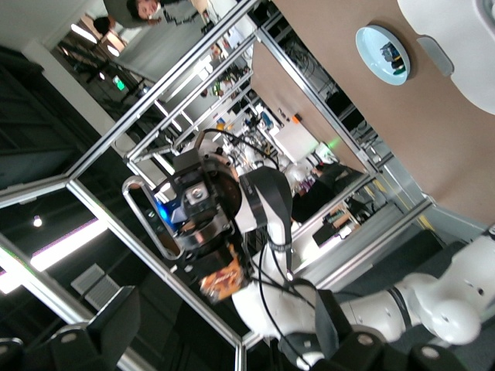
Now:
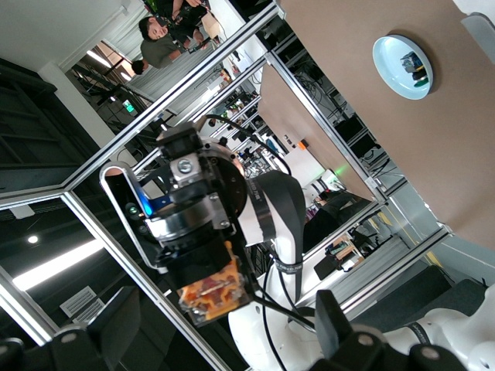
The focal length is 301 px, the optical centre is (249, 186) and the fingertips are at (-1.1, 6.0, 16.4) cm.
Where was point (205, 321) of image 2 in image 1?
[218, 300]
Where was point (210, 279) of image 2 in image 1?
[221, 272]
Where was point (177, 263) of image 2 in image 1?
[197, 263]
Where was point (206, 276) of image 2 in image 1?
[217, 270]
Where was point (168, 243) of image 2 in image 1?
[189, 250]
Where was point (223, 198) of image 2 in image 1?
[224, 204]
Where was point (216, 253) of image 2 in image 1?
[223, 255]
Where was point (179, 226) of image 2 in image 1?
[198, 241]
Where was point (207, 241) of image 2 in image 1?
[217, 247]
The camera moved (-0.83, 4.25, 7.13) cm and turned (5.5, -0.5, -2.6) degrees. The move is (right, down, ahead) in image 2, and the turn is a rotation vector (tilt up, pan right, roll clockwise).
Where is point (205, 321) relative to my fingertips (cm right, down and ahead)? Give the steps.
Same point in image 1: (218, 300)
Lens distortion: small, but there's too little parallax to triangulate reliably
Estimated depth ≈ 17.1 cm
Right of the camera = (x − centre x) × depth ÷ focal length = (205 − 249) × 17.1 ÷ 301 = -2.5 cm
Down from the camera = (y − centre y) × depth ÷ focal length = (321 − 186) × 17.1 ÷ 301 = 7.7 cm
Offset = (right, down, depth) − fingertips = (-2.5, 7.7, 17.1) − (-1.1, 6.0, 16.4) = (-1.4, 1.7, 0.7) cm
Is that point where the fingertips would close? maybe
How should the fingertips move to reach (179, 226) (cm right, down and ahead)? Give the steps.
Same point in image 1: (198, 241)
Lens distortion: small
With the camera's turn undone = (198, 241) rotated by (-5.5, 0.5, 2.6) degrees = (196, 269)
Disparity in y = 269 − 226 = 43 px
Pixels from centre = 269 − 186 = 83 px
Depth = (focal length × move down − pixels from centre × move ahead) ÷ disparity = (301 × 4.25 − 83 × 7.13) ÷ 43 = (1279.25 − 591.79) ÷ 43 = 687.46 ÷ 43 = 16.0 cm
Right of the camera = (x − centre x) × depth ÷ focal length = (179 − 249) × 16.0 ÷ 301 = -3.7 cm
Down from the camera = (y − centre y) × depth ÷ focal length = (226 − 186) × 16.0 ÷ 301 = 2.1 cm
Offset = (right, down, depth) − fingertips = (-3.7, 2.1, 16.0) − (-1.1, 6.0, 16.4) = (-2.6, -3.9, -0.4) cm
Is that point where the fingertips would close? no
